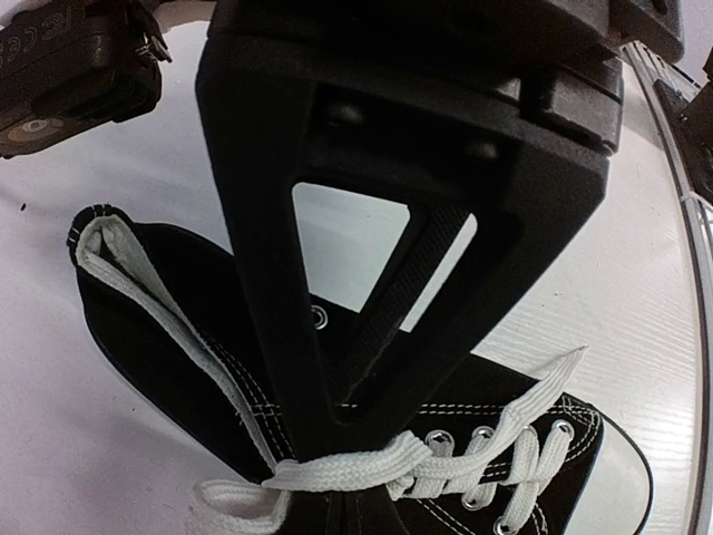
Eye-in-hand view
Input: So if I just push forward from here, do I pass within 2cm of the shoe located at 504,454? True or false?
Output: false
